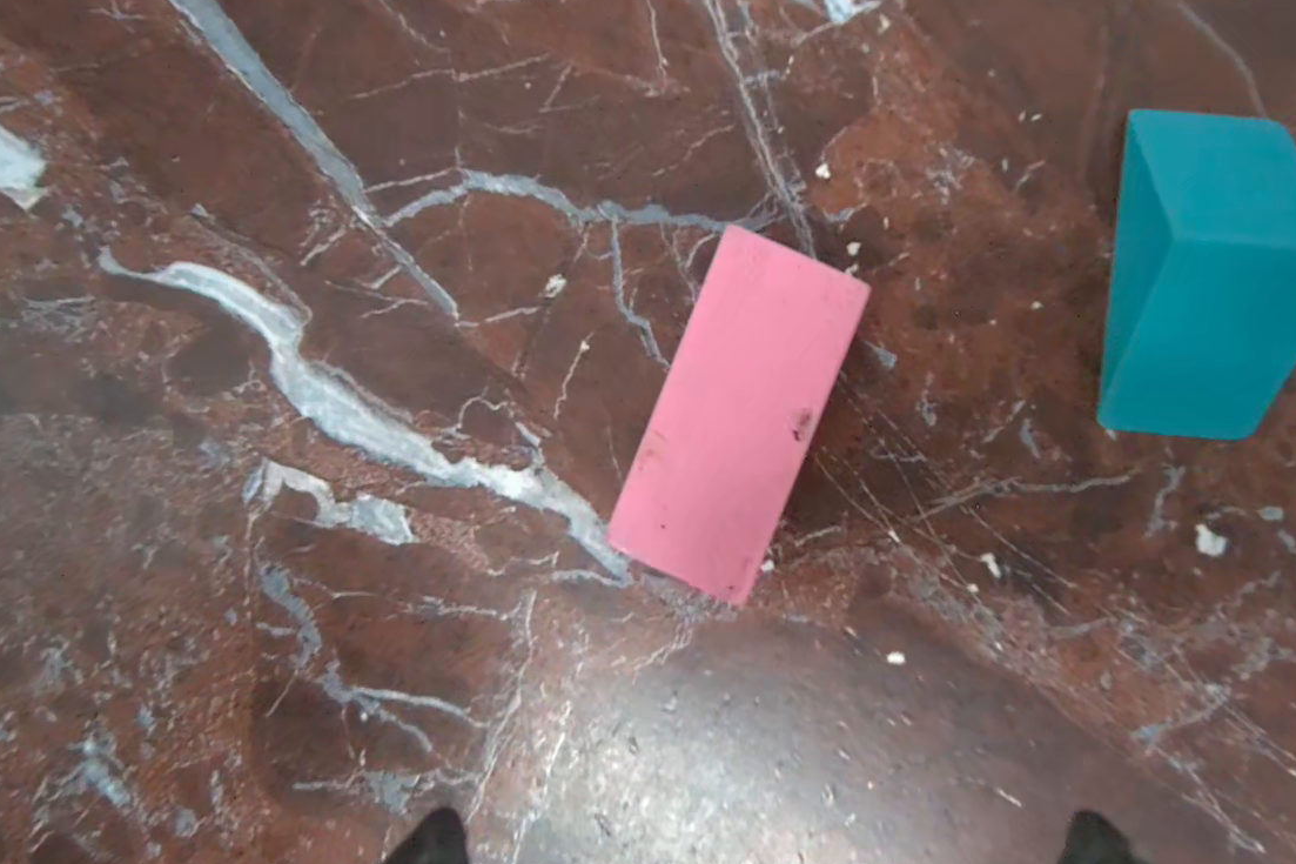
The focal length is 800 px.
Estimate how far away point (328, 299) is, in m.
0.166
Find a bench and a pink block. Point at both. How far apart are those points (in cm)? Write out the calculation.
Bench: at (145, 49), depth ≈ 16.7 cm
Pink block: at (744, 414), depth ≈ 14.7 cm
Offset in the image plane ≈ 14.5 cm
Depth offset = 16.7 - 14.7 = 2.0 cm
Total distance = sqrt(offset in the image plane^2 + depth offset^2) = sqrt(14.5^2 + 2.0^2) = 14.6 cm
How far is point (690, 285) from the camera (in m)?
0.162
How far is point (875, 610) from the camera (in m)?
0.160
